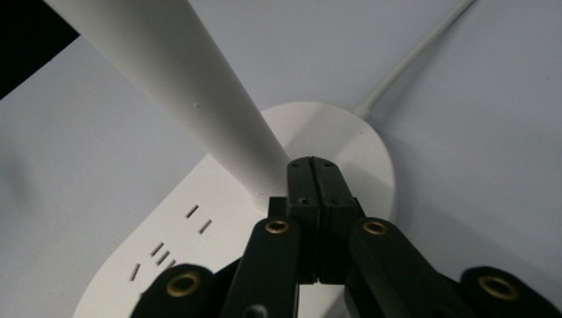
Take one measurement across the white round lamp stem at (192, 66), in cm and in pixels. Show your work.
True size ~ 2.0 cm
Edges: (160, 102), (214, 44)
Size in pixels = sqrt((214 - 160)**2 + (102 - 44)**2) = 79 px
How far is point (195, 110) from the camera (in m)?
0.075
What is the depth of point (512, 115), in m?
0.143
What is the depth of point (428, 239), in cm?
12.9
